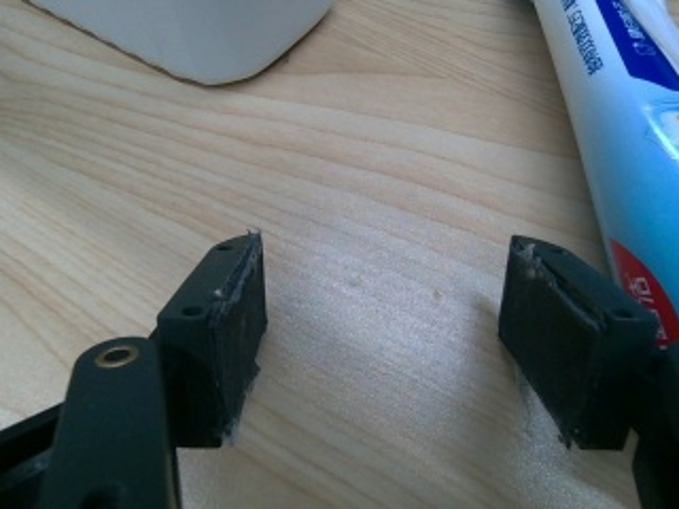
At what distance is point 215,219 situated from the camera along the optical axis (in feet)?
0.407

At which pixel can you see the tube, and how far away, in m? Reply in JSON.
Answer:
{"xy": [663, 160], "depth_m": 0.089}

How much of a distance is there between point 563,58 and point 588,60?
0.011 metres

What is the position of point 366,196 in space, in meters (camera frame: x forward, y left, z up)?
(0.127, -0.007, 0.016)

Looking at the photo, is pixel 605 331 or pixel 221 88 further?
pixel 221 88

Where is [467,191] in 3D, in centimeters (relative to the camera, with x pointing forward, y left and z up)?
(12.7, -3.6, 1.7)

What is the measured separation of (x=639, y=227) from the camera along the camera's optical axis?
90mm

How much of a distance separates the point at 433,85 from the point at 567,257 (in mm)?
87

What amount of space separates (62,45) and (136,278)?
10.0 centimetres

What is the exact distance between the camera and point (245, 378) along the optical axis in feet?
0.262

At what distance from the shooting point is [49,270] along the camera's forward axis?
0.117 metres

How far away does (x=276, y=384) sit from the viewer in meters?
0.103

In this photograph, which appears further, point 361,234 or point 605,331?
point 361,234

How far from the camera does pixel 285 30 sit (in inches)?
5.65

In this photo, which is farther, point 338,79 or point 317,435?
point 338,79

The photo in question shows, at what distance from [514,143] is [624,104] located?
0.040 meters

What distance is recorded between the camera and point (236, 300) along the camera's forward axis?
7.5 cm

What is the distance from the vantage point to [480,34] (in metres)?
0.160
